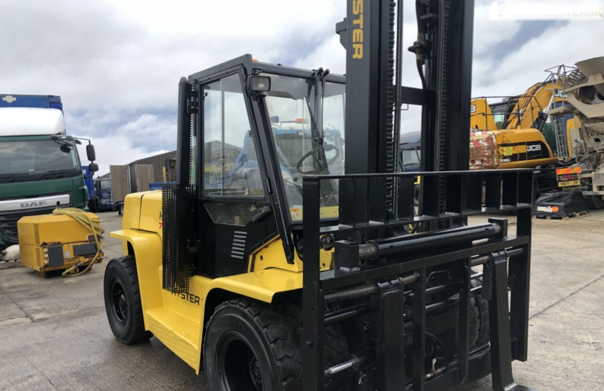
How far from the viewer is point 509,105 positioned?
15.6 meters

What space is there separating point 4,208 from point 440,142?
8966 millimetres

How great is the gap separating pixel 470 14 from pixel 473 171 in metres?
1.14

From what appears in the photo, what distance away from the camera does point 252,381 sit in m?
2.81

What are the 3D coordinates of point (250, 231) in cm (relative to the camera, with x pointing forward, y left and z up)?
(300, 34, -24)

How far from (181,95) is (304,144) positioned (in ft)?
3.80

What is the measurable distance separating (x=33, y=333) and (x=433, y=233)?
14.4 ft

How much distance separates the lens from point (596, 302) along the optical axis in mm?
5219

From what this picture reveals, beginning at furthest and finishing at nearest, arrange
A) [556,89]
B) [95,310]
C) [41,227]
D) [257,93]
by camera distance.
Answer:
[556,89] > [41,227] > [95,310] > [257,93]

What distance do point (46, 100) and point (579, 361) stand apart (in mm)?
11922

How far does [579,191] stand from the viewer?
12.6m

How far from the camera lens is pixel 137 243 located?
4.03 metres

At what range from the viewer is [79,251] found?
7.75 meters

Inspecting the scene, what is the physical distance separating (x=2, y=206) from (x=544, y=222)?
12.7 metres

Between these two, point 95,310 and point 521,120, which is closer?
point 95,310

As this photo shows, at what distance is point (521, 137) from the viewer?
13414 millimetres

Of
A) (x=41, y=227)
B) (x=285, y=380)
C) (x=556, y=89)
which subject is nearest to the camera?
(x=285, y=380)

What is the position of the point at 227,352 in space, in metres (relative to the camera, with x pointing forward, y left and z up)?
(2.72, 0.45, -0.94)

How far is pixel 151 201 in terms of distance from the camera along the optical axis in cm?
424

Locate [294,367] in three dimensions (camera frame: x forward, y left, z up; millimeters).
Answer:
(2279, 37, -866)

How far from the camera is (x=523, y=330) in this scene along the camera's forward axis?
9.73 feet

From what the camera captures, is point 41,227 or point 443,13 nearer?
point 443,13
